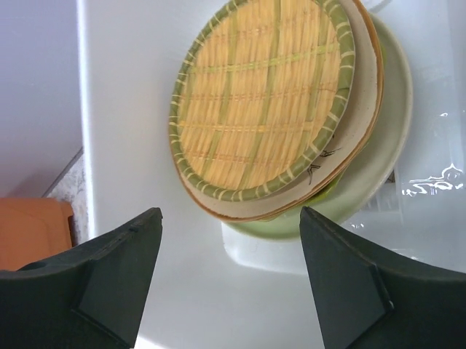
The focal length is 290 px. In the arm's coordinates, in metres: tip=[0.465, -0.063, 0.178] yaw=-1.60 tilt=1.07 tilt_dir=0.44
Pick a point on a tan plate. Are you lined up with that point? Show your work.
Tan plate: pixel (295, 193)
Spot straight below the gripper: (288, 207)
Offset right in the image ≈ 0.004 m
Offset up in the image ≈ 0.010 m
Image right, in the arm's axes = (cos(yaw), sin(yaw)) = (cos(-1.60), sin(-1.60)) = (-0.029, -1.000)
Image up, in the arm's axes = (-sin(yaw), cos(yaw)) = (1.000, -0.029)
Move = offset right * image right + offset up * image up = 0.004 * (-0.029, -1.000) + 0.010 * (1.000, -0.029) = (0.010, -0.004) m
New position = tip + move = (0.465, -0.063) + (0.010, -0.004) = (0.475, -0.067) m
Length of the move = sqrt(0.010^2 + (-0.004)^2) = 0.011 m
Lined up (within 0.02 m)? 0.011 < 0.02, so yes
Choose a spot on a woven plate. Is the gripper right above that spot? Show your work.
Woven plate: pixel (263, 86)
Spot straight below the gripper: (288, 207)
Offset right in the image ≈ -0.031 m
Offset up in the image ≈ 0.094 m
Image right, in the arm's axes = (cos(yaw), sin(yaw)) = (cos(-1.60), sin(-1.60)) = (-0.029, -1.000)
Image up, in the arm's axes = (-sin(yaw), cos(yaw)) = (1.000, -0.029)
Move = offset right * image right + offset up * image up = -0.031 * (-0.029, -1.000) + 0.094 * (1.000, -0.029) = (0.095, 0.028) m
New position = tip + move = (0.465, -0.063) + (0.095, 0.028) = (0.560, -0.035) m
Length of the move = sqrt(0.095^2 + 0.028^2) = 0.099 m
Lined up (within 0.02 m)? 0.099 >= 0.02, so no
